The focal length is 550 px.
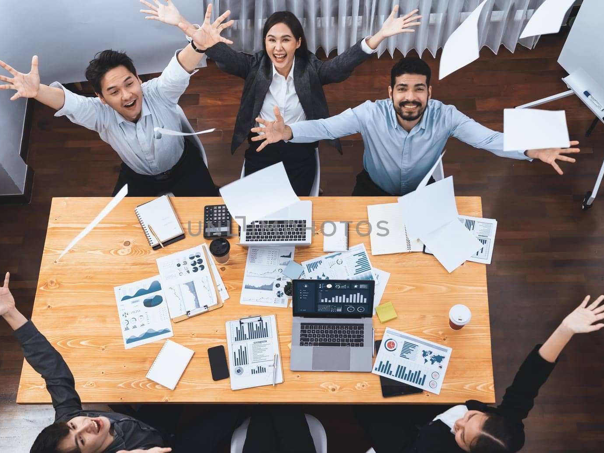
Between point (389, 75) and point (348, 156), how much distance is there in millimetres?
670

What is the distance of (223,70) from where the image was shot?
2789mm

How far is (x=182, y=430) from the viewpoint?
2.27 metres

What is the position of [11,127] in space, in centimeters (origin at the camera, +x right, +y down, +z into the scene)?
(-177, -60, 330)

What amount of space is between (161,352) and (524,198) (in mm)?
2267

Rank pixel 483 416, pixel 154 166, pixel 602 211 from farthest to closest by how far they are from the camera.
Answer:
pixel 602 211
pixel 154 166
pixel 483 416

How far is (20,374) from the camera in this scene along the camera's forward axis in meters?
2.89

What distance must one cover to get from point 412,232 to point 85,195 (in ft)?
7.01

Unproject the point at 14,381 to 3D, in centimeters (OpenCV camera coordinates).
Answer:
(-151, 81, 284)

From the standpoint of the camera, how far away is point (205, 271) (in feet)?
7.18

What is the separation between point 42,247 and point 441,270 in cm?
228

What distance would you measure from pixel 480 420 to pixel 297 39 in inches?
72.3

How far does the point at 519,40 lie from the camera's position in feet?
12.1

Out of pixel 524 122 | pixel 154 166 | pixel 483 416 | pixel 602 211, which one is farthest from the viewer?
pixel 602 211

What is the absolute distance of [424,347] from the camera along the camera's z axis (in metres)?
2.03

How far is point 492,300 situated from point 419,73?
4.40ft

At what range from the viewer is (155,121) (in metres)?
2.49

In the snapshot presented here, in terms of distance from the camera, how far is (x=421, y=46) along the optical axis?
12.0 feet

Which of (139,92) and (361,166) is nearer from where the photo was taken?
(139,92)

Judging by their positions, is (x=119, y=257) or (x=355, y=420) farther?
(x=355, y=420)

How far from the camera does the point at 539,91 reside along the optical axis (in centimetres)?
357

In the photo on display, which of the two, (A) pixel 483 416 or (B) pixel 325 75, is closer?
(A) pixel 483 416

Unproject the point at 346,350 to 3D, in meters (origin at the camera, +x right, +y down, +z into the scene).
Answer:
(0.16, 0.46, 2.03)
